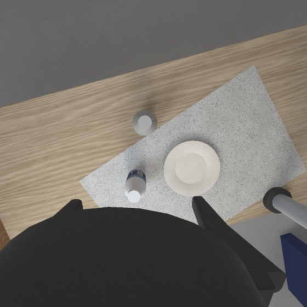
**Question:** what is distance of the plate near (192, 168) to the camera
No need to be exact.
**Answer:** 0.55 meters.

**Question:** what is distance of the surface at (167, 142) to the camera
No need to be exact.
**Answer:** 0.53 meters.

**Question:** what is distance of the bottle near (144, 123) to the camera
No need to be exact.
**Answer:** 0.36 meters.

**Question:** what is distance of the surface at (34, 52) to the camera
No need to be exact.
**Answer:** 1.08 meters.

